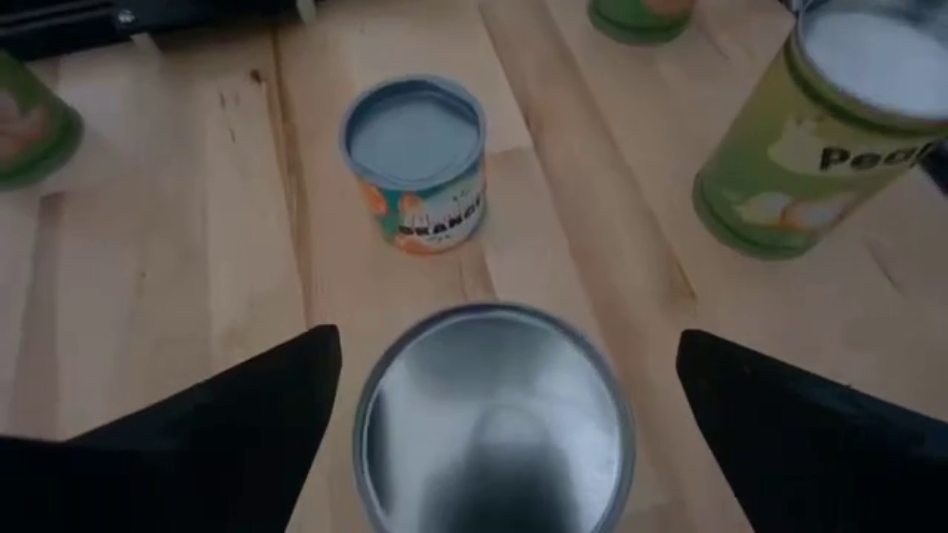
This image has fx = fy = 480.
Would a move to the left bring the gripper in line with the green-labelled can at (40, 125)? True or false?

True.

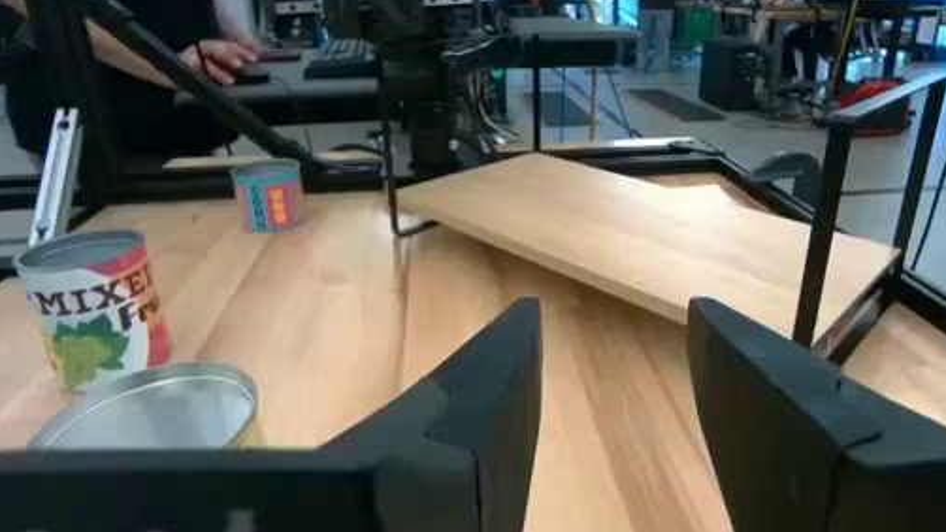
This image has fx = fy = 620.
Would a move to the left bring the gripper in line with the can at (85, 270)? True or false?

True.

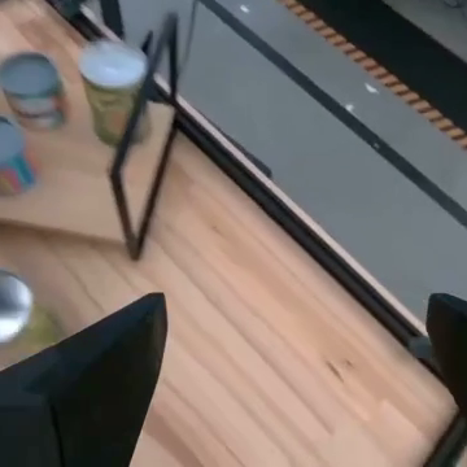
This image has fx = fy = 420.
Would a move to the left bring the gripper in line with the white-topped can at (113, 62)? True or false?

True.

